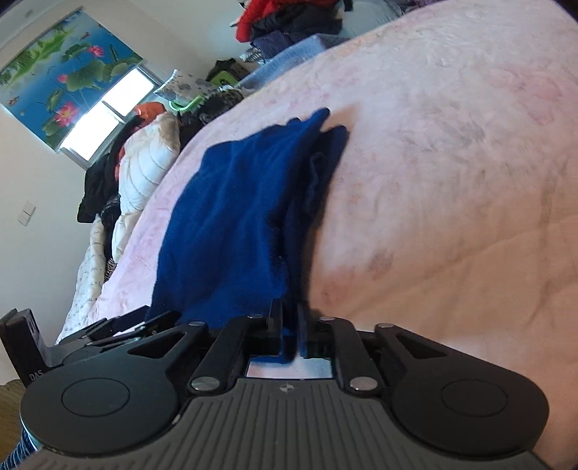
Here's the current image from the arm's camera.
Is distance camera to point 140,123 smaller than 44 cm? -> No.
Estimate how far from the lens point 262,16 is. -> 117.1 cm.
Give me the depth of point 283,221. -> 20.1 cm.
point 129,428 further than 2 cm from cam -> Yes.
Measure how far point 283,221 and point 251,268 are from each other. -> 4.2 cm.
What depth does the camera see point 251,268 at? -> 19.2 cm.
